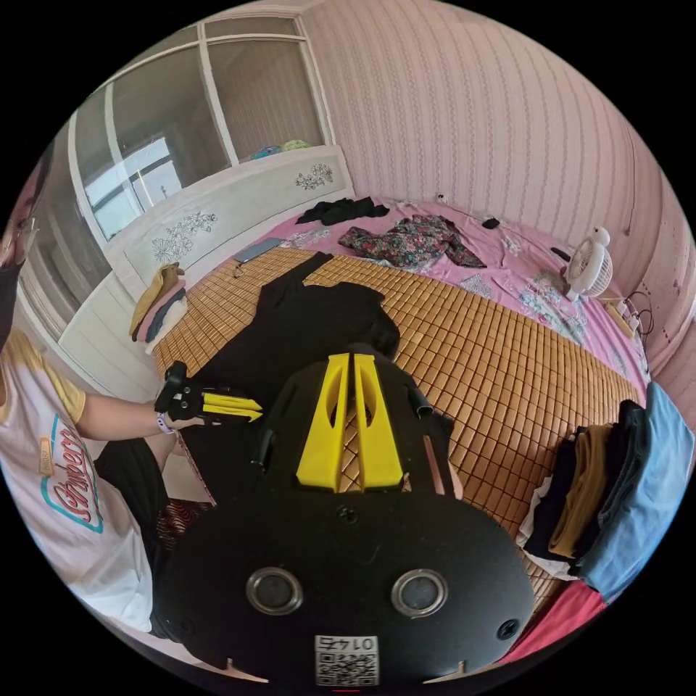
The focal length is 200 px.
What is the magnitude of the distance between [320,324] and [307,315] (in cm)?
5.2

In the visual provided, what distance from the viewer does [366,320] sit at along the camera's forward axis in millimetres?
472

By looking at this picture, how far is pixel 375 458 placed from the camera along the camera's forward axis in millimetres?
63

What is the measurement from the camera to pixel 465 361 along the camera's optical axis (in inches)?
14.93

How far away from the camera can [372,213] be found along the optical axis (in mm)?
995

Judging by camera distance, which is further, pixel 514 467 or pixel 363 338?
pixel 363 338

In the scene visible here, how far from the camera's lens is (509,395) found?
0.32 meters

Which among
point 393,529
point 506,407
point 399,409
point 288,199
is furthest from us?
point 288,199

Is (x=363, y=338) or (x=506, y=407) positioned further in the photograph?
(x=363, y=338)

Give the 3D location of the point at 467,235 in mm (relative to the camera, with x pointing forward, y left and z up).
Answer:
(728, -526, 538)

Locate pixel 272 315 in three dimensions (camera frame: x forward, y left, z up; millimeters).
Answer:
(535, 215, 111)

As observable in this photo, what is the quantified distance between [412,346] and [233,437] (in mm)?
414

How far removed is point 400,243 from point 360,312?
322 millimetres

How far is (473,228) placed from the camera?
79.0 centimetres

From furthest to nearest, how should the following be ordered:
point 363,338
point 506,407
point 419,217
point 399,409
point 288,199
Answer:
point 288,199 → point 419,217 → point 363,338 → point 506,407 → point 399,409

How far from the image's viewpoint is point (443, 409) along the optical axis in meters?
0.33

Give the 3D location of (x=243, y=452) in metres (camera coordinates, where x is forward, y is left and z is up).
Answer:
(0.325, 0.199, -0.180)

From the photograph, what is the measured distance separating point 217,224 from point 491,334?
1.28 m

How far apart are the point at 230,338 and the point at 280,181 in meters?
1.10

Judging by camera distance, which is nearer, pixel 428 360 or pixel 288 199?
pixel 428 360

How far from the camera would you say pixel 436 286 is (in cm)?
53.3

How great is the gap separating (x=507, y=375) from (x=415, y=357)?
0.673ft

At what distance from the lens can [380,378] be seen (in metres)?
0.10
